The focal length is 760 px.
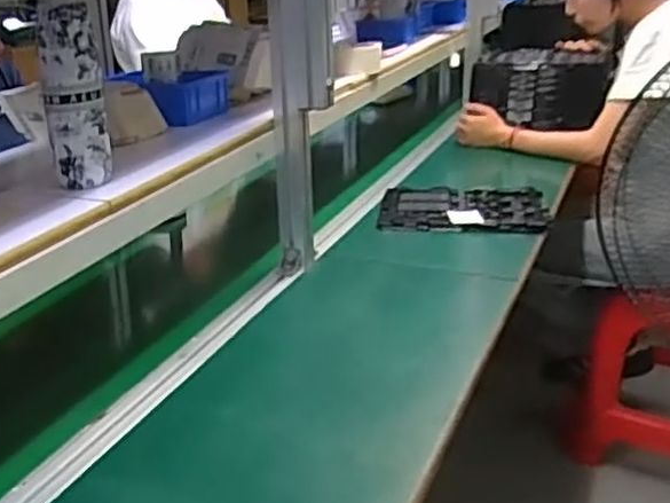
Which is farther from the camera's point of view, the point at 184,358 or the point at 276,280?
the point at 276,280

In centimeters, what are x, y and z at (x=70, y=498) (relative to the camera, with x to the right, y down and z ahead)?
(-23.4, 22.0, 64.1)

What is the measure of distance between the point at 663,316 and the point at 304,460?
138.1 centimetres

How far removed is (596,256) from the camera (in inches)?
69.54

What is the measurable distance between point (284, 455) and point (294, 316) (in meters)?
0.314

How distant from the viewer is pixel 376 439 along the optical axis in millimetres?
776

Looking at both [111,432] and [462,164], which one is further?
[462,164]

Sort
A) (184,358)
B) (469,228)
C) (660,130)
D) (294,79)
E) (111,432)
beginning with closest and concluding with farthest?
(111,432) → (184,358) → (294,79) → (469,228) → (660,130)

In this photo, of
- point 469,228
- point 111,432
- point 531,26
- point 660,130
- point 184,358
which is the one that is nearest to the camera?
point 111,432

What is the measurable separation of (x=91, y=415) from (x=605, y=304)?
4.295ft

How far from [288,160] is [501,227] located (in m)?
0.392

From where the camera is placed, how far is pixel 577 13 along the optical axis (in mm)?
1676

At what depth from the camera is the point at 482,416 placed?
1863mm

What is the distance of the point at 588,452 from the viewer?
1.937 metres

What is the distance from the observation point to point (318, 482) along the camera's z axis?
2.310 ft

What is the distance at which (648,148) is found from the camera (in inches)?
70.65

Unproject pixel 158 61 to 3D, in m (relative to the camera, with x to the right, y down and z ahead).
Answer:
(-0.267, -0.286, 1.119)

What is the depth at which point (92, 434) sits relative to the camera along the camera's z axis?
0.751 metres

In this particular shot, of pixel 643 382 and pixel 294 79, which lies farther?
pixel 643 382

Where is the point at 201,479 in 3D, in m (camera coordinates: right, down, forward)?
(-0.120, 0.202, 0.663)

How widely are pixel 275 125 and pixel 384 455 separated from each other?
52.6 cm

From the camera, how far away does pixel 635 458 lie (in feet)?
6.156

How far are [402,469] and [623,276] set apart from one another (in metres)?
1.283
